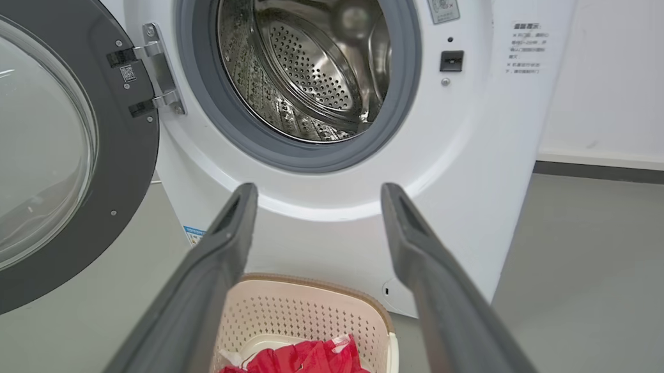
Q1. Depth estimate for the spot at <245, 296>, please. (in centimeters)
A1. It's 55.0 centimeters away.

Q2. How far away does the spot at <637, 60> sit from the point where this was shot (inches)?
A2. Around 28.9 inches.

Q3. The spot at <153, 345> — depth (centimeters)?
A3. It's 6.0 centimeters away.

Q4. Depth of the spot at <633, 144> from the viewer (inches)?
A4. Its depth is about 32.9 inches.

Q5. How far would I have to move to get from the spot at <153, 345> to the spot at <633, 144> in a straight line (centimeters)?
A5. 113.3 centimeters

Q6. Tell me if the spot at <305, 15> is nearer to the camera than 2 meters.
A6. Yes.

